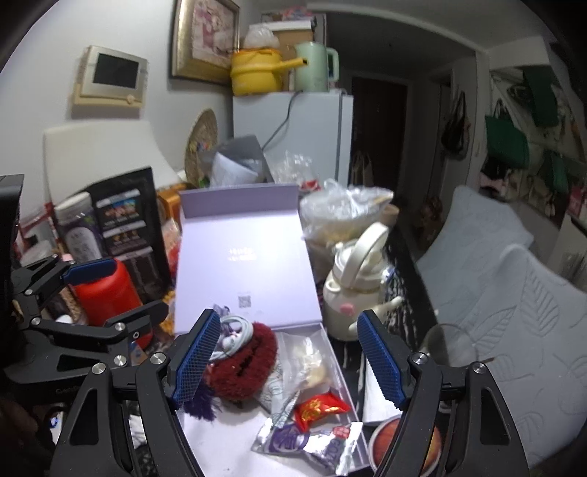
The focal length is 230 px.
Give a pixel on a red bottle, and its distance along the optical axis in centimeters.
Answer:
(106,293), 23.8 centimeters

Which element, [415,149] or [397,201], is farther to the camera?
[397,201]

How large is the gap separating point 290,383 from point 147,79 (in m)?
0.768

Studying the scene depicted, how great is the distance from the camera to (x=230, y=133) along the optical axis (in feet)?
3.301

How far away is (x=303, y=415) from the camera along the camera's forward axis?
21.8cm

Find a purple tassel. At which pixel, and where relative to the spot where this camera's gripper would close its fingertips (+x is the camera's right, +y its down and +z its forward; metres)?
(199,401), offset (-0.121, 0.167, 0.108)

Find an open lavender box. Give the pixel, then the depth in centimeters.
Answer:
[234, 440], 20.7 centimeters

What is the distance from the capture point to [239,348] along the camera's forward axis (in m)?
0.239

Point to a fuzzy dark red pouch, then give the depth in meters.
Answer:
(242, 367), 0.240 meters

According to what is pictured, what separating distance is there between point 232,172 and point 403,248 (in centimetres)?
52.1

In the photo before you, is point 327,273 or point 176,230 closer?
point 327,273

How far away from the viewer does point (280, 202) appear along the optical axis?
1.384ft

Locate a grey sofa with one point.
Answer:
[514,312]

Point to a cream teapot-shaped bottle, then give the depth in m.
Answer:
[353,290], 0.297 m

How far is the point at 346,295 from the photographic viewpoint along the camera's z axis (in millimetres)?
302

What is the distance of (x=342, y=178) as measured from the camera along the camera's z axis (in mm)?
924

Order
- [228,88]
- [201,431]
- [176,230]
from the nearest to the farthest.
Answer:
1. [201,431]
2. [176,230]
3. [228,88]

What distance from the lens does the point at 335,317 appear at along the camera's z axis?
32.2 cm

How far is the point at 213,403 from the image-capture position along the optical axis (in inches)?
9.83

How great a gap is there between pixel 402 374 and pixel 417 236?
2.556 m

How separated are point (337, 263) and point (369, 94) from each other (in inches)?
143.86

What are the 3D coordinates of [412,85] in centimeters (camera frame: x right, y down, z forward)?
(193.7, -257.7, 243.4)

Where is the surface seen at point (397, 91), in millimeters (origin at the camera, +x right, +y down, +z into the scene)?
(1696, -2480, 2592)
